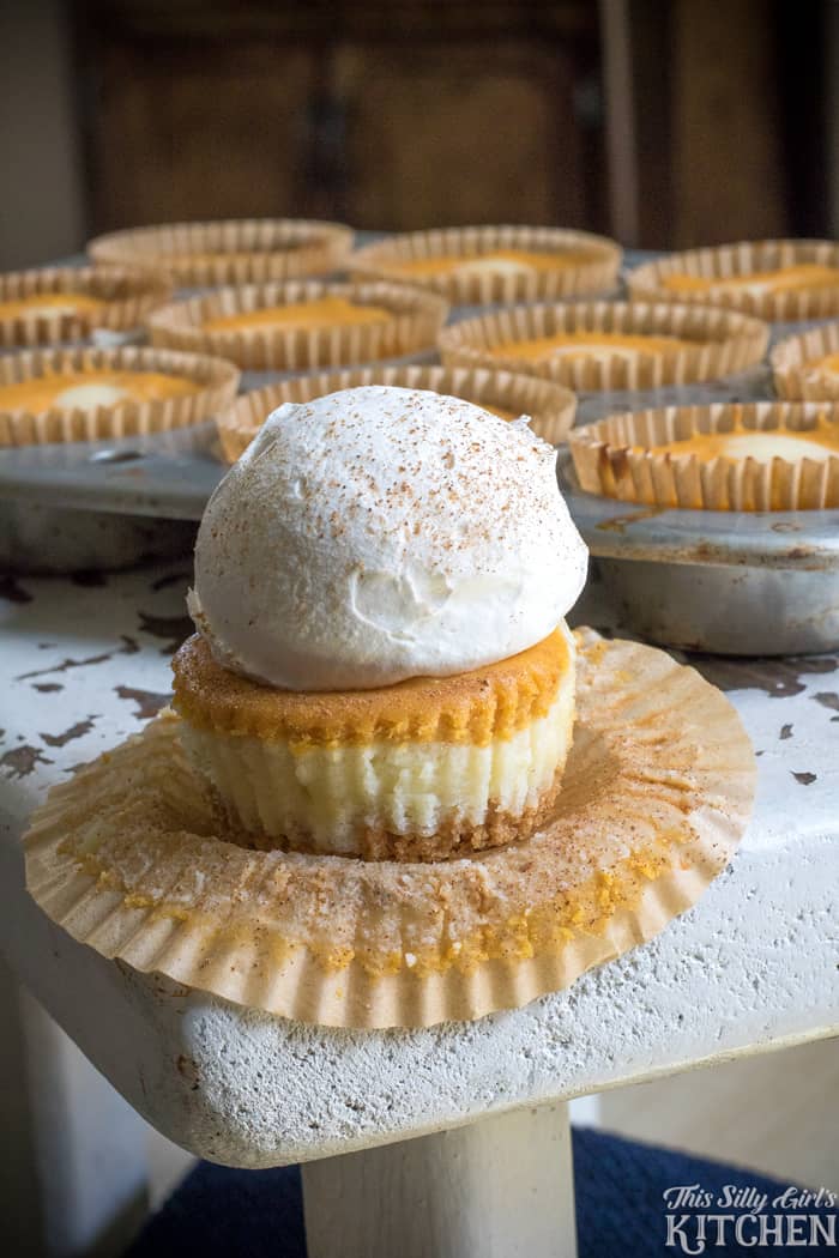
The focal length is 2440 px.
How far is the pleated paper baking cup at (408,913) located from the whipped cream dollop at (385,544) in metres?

0.059

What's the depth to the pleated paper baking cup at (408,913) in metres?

0.387

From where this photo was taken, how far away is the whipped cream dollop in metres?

0.388

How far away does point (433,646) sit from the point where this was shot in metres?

0.393

